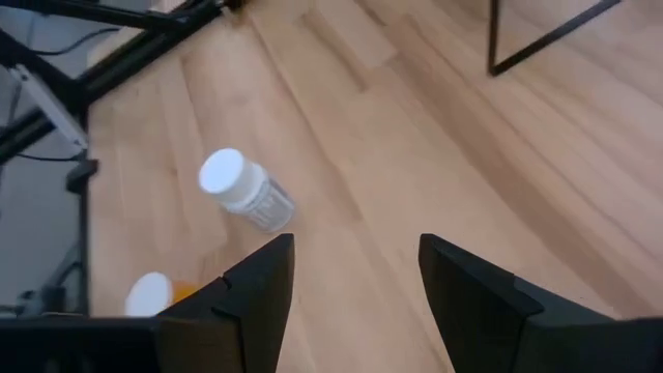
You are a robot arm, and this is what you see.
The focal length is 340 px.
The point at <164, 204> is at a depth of 427 millimetres.
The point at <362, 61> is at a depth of 413 millimetres.
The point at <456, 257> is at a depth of 86 millimetres.
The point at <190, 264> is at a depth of 372 millimetres.
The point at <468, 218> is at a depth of 290 millimetres.
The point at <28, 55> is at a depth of 522 millimetres.
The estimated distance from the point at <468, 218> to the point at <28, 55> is 673 millimetres.
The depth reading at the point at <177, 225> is 403 millimetres.
